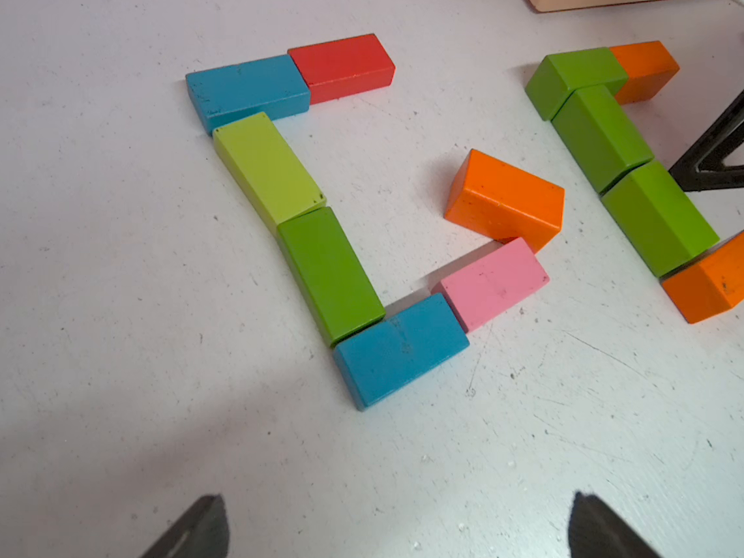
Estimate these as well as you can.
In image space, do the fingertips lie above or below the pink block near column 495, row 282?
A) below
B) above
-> A
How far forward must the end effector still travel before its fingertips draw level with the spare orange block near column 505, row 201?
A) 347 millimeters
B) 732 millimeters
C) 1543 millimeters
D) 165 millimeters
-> D
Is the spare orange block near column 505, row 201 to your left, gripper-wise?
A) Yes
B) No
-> B
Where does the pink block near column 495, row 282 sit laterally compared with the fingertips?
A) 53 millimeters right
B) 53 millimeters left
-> A
